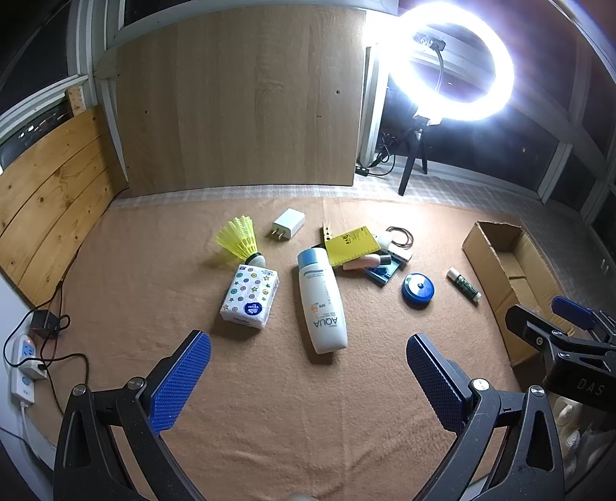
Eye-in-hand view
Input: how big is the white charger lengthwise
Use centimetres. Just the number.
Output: 5.9
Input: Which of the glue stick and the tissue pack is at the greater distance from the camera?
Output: glue stick
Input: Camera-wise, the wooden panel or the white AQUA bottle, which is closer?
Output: white AQUA bottle
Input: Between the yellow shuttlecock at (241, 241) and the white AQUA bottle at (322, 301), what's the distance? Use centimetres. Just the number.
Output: 14.2
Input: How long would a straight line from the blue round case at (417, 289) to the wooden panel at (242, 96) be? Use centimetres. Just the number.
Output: 46.5
